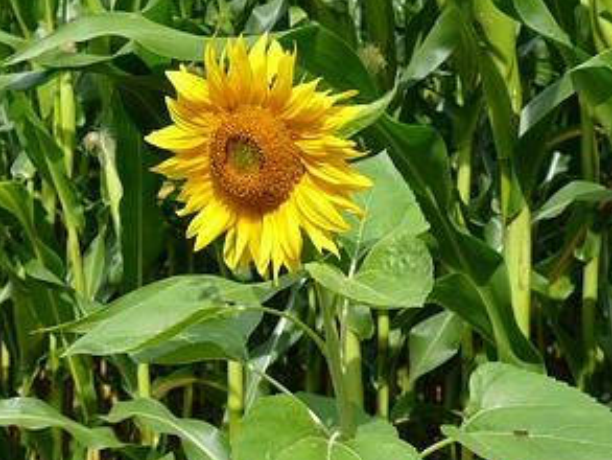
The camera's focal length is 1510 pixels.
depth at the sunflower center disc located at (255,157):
1048 mm
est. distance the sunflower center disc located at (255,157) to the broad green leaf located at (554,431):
270 mm
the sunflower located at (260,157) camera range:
1045 mm
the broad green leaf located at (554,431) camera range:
1005 mm
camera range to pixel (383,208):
1134 mm
